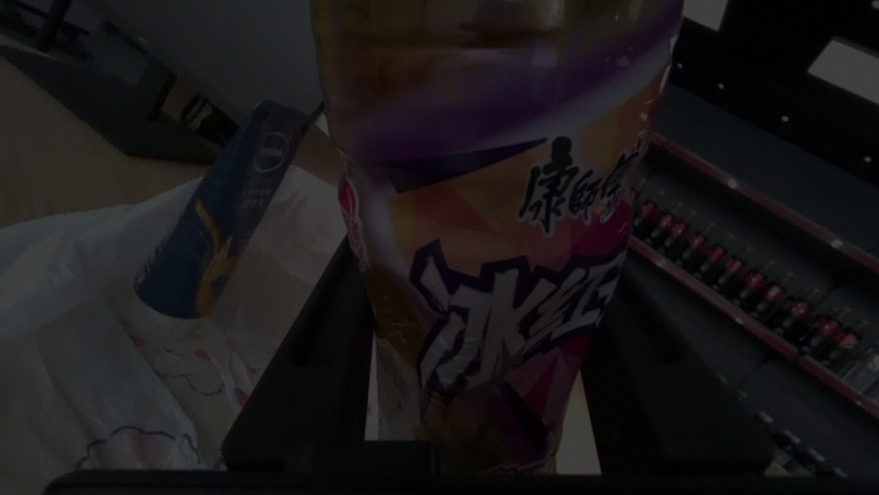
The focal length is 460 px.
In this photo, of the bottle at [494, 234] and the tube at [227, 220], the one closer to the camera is the bottle.
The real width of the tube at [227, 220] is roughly 0.048 meters.
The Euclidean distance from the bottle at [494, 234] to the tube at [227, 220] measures 0.281 meters.
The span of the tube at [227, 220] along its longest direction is 0.167 meters.
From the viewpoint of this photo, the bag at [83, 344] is 0.277 meters away.
